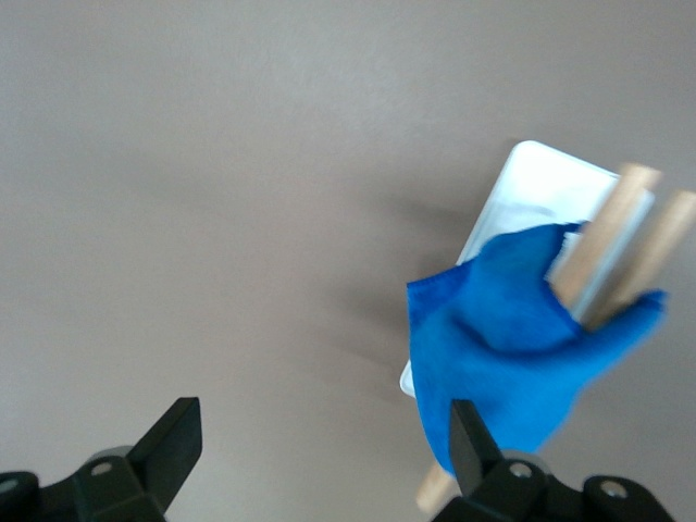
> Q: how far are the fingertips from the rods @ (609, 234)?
It measures 16.7 cm.
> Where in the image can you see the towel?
(506, 359)
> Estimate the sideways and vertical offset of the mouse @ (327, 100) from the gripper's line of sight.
I can't see the mouse here.
